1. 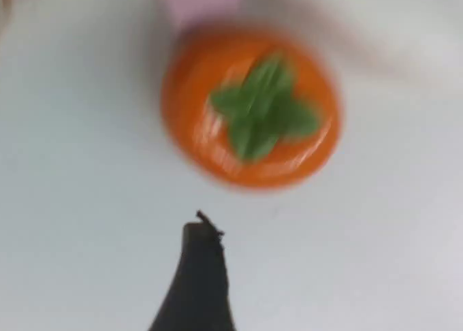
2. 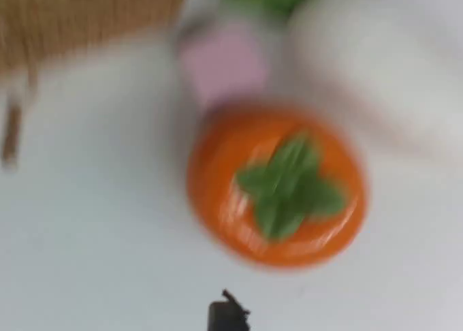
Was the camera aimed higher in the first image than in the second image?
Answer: no
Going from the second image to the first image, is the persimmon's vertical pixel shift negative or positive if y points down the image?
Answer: negative
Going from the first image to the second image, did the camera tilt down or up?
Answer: up
